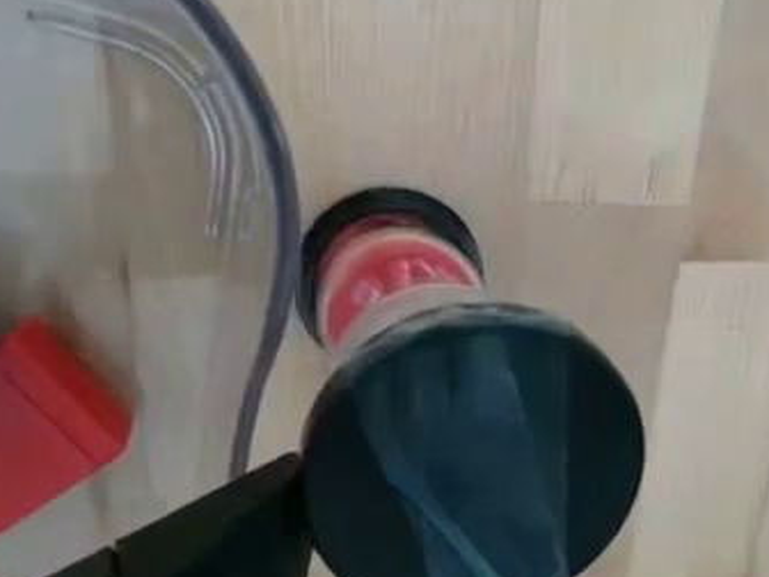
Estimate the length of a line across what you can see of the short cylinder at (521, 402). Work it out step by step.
Real size ≈ 4.1 cm
Endpoints: (314, 402), (635, 402)
Apparent size = 635 - 314 = 321 px
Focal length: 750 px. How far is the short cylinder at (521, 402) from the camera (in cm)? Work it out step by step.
Distance from the camera = focal length · real size / apparent size = 750 · 4.1 / 321 = 9.6 cm
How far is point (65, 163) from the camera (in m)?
0.16
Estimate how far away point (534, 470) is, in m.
0.10
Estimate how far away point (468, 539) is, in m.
0.10
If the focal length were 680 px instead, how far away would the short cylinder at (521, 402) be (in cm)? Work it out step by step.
Distance from the camera = focal length · real size / apparent size = 680 · 4.1 / 321 = 8.7 cm
